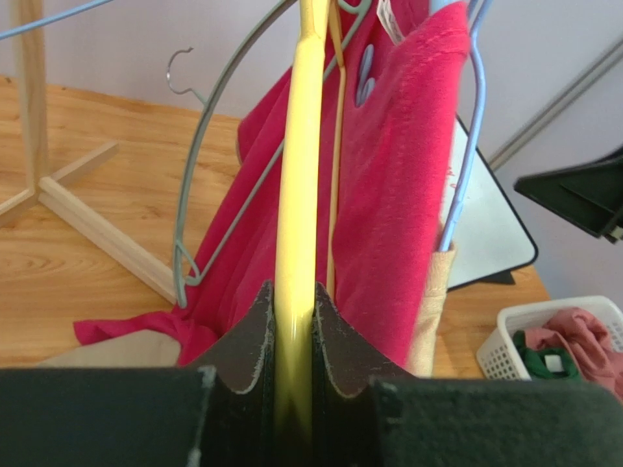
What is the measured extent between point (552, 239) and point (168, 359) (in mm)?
879

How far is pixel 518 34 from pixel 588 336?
55.3cm

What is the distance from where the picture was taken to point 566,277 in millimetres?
946

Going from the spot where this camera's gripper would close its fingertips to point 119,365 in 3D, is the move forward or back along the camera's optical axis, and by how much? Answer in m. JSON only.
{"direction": "forward", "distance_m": 0.330}

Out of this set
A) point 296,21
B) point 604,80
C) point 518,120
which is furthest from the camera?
point 518,120

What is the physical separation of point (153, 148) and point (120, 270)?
232 millimetres

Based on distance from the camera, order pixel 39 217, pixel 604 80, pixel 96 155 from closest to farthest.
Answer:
1. pixel 39 217
2. pixel 96 155
3. pixel 604 80

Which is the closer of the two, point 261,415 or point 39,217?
point 261,415

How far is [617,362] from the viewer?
674 mm

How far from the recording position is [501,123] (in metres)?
1.008

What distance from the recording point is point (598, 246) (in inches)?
35.15

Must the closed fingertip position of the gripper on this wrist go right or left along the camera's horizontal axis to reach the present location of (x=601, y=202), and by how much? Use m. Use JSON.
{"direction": "right", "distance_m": 0.250}

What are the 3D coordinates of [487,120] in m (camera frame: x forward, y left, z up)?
(0.987, -0.407, 0.262)

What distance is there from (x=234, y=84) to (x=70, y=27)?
0.263m

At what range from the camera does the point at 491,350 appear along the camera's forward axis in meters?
0.682

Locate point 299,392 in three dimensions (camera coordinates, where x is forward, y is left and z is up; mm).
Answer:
(107, 3, -41)

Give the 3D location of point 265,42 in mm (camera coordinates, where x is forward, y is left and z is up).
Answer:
(694, 77, 315)

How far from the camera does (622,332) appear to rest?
778 mm

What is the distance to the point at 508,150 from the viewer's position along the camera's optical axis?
3.538ft

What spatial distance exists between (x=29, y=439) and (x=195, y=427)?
0.48 inches

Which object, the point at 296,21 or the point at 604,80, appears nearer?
the point at 296,21

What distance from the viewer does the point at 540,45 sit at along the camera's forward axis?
0.831m

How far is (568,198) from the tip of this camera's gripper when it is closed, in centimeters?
32.2

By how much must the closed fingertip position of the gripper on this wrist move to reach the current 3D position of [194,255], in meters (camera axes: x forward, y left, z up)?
(0.458, 0.165, -0.011)

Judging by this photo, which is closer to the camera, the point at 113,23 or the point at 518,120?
the point at 113,23

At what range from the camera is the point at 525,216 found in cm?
103.8

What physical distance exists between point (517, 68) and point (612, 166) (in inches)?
24.25
